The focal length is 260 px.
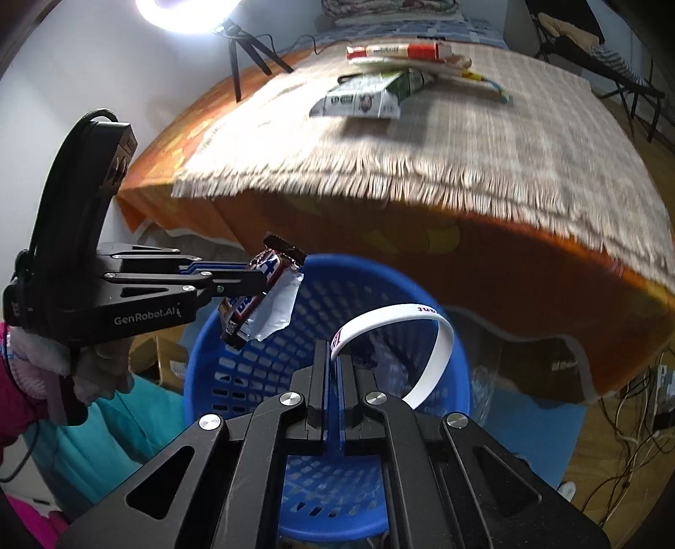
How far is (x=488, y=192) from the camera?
15.5 centimetres

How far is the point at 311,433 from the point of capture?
69mm

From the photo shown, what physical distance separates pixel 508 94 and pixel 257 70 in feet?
2.312

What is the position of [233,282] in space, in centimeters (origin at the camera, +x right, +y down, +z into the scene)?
(-6.4, 0.1, 16.0)

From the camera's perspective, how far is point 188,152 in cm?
36.5

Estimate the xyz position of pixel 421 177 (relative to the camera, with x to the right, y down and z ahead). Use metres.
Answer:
(0.067, -0.078, 0.177)

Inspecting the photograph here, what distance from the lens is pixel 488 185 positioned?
157 mm

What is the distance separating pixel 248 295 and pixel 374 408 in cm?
12.2

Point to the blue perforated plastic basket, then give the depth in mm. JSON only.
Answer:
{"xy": [321, 296], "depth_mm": 277}

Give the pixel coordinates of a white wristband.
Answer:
(422, 338)

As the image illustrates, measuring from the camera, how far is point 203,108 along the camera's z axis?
0.530 m

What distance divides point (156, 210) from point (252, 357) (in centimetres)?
45.1

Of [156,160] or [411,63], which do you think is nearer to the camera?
[411,63]

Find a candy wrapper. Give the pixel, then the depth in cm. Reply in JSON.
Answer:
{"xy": [263, 299], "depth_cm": 17.4}

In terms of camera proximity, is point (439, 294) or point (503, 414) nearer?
point (439, 294)

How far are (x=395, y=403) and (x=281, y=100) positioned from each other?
40.6 cm

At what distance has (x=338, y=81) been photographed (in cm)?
29.4

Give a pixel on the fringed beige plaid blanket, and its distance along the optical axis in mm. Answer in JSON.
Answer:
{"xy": [506, 139], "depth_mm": 172}

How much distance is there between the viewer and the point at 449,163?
6.94 inches

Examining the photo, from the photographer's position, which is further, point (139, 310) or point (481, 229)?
point (481, 229)

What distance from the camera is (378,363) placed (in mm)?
348
